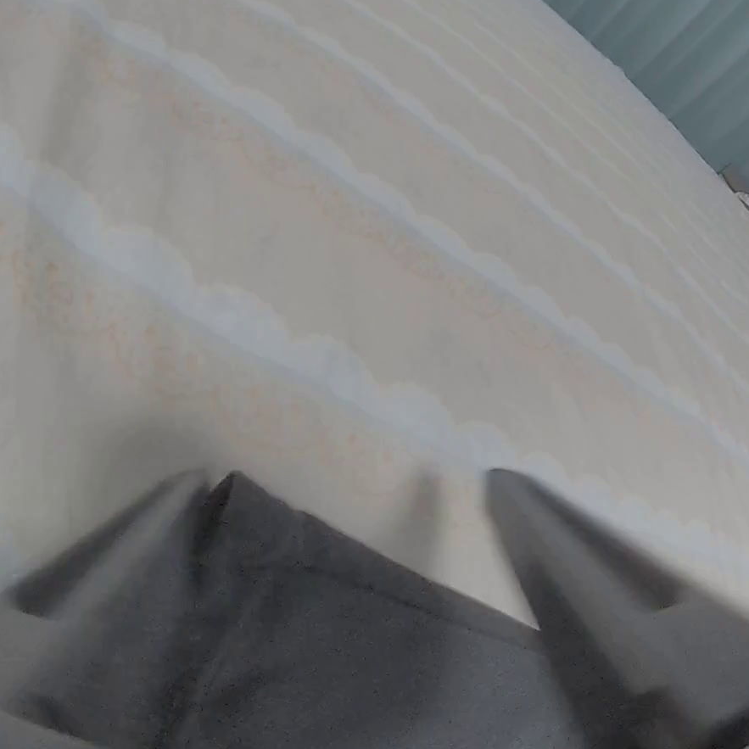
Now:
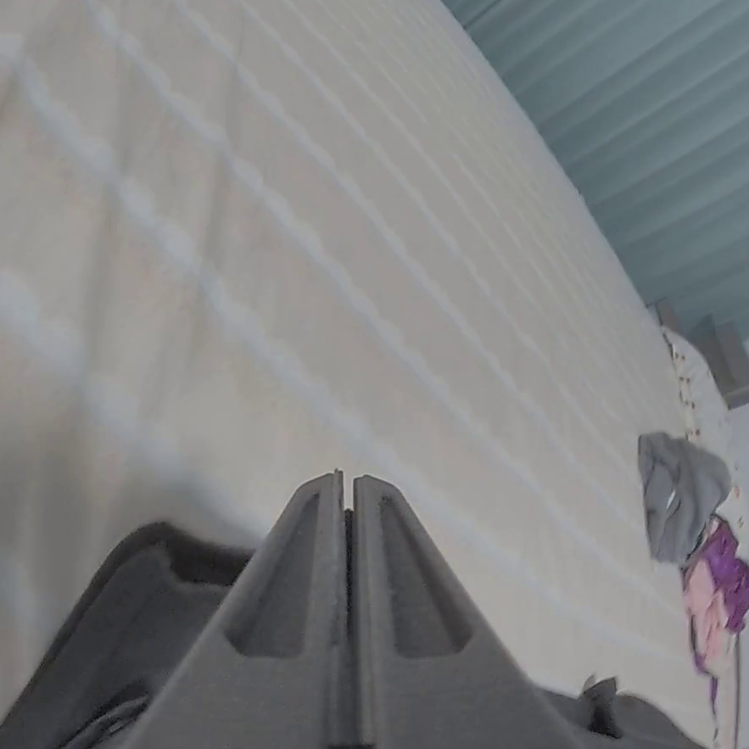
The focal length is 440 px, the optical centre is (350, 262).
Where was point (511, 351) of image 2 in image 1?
[618, 236]
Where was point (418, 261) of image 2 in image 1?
[460, 130]
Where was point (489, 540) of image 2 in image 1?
[669, 522]
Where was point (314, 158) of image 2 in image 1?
[260, 15]
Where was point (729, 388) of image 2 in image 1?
out of view
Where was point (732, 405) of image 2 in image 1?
out of view
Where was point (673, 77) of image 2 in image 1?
out of view
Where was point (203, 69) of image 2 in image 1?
out of view
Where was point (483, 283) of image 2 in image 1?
[556, 154]
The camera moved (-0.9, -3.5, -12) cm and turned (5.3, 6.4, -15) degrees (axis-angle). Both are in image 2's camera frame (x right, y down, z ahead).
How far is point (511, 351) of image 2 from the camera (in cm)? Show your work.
Same point in image 1: (618, 236)
Lens distortion: too large to triangulate
Estimated depth: about 41.3 cm
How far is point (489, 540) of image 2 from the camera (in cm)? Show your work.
Same point in image 1: (669, 522)
Lens distortion: too large to triangulate
Estimated depth: about 27.4 cm
